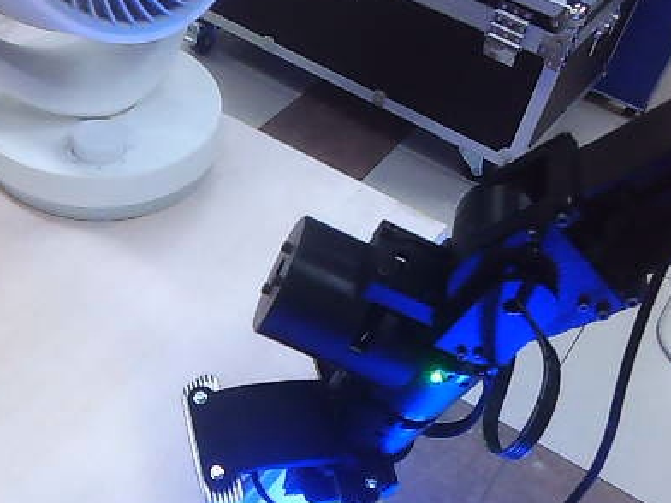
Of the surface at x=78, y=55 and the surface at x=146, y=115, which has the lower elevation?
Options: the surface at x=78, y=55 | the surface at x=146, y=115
the surface at x=146, y=115
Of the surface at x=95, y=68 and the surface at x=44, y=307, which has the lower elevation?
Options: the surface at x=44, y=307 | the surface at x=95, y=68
the surface at x=44, y=307
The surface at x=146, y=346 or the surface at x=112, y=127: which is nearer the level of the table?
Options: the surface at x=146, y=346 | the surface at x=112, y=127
the surface at x=146, y=346
